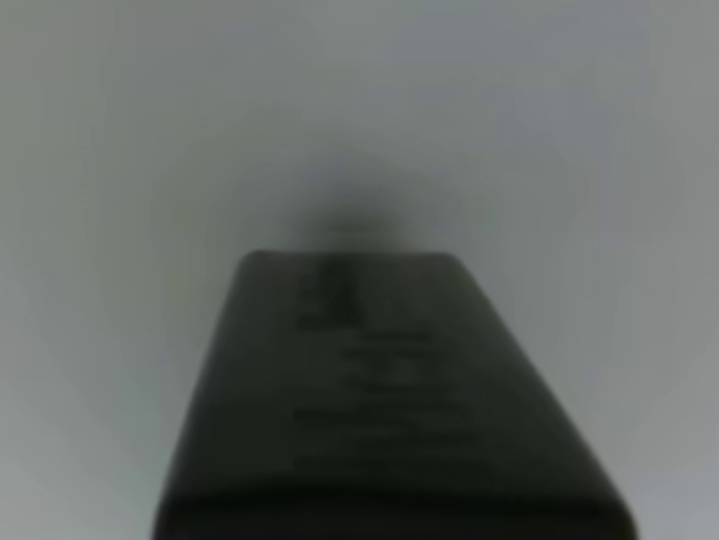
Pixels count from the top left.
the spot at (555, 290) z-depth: 19.4 centimetres
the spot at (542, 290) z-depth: 19.4 centimetres
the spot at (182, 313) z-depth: 19.1 centimetres
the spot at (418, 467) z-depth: 8.7 centimetres
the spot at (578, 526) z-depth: 8.3 centimetres
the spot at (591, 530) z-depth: 8.3 centimetres
